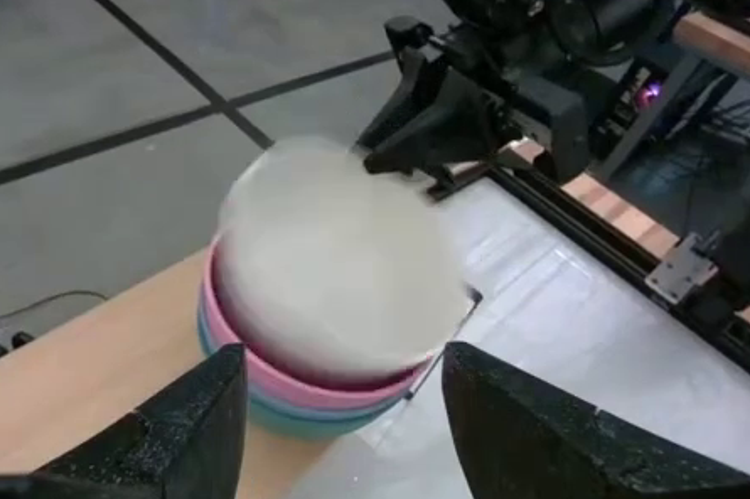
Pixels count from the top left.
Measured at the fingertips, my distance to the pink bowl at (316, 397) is 18.9 centimeters.
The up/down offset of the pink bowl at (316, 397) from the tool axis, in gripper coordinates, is 10.7 centimeters down.
